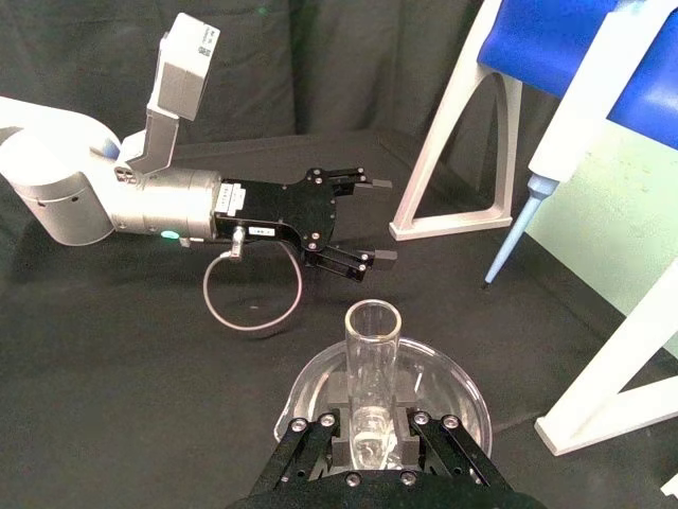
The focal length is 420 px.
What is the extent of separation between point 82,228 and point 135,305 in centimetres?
10.2

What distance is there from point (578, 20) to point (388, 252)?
0.22m

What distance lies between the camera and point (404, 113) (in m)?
0.79

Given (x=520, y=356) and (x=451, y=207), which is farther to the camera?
(x=451, y=207)

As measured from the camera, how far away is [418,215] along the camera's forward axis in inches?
22.28

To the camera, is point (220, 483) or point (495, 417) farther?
point (495, 417)

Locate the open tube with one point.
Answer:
(371,344)

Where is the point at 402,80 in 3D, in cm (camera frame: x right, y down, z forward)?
(11.5, -31.6, 74.9)

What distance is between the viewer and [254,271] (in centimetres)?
44.9

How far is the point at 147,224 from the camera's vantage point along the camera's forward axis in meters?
0.32

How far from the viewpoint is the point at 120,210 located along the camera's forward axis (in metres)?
0.32

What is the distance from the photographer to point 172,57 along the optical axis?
21.7 centimetres

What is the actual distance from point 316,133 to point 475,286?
18.03 inches

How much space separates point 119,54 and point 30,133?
0.39 metres

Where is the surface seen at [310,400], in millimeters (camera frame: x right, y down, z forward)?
(-12, 64, 183)

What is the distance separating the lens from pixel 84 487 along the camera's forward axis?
0.27 metres

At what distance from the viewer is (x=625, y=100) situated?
0.27 metres

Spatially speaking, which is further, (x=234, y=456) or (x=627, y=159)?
(x=627, y=159)

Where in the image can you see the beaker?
(461, 387)
